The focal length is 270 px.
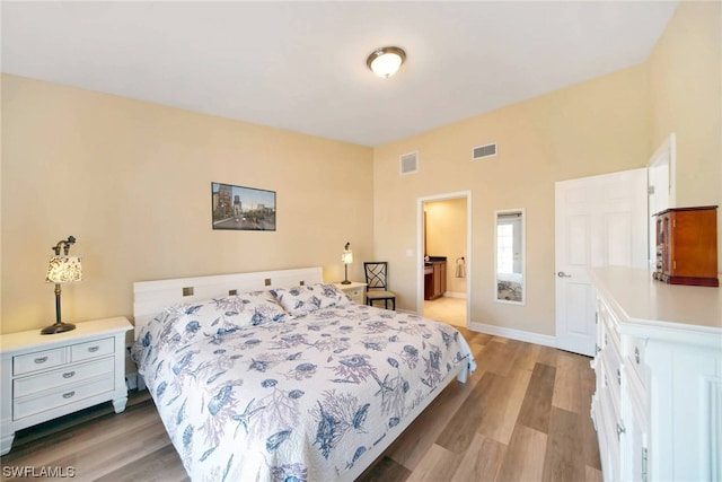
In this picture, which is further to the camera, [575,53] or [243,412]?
[575,53]

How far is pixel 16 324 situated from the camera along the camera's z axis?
2174 mm

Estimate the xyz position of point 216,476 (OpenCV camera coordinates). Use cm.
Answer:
(-63, 102, 118)

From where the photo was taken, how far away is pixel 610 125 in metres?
2.84

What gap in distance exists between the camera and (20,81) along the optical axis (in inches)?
88.0

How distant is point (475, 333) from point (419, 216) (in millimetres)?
1926

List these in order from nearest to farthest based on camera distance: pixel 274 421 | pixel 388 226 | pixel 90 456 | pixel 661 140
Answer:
pixel 274 421 < pixel 90 456 < pixel 661 140 < pixel 388 226

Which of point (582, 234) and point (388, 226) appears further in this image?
point (388, 226)

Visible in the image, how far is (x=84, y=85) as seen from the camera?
7.99 ft

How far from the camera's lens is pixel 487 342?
3.46 metres

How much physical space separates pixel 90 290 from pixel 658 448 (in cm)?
362

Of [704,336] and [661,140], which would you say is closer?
[704,336]

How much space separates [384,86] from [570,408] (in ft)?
10.9

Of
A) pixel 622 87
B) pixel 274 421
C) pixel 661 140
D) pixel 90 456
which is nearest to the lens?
pixel 274 421

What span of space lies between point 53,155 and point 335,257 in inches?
124

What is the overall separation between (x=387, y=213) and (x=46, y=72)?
4102 mm

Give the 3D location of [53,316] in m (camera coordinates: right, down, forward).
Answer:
(-2.61, 0.64, 2.32)

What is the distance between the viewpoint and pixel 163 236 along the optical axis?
9.27 ft

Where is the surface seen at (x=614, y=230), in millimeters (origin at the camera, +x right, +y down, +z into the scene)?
(2624, -105, 2824)

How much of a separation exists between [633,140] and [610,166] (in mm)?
281

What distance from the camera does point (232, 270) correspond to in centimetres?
326

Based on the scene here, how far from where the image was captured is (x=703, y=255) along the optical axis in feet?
3.78

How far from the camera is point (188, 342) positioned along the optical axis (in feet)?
6.73
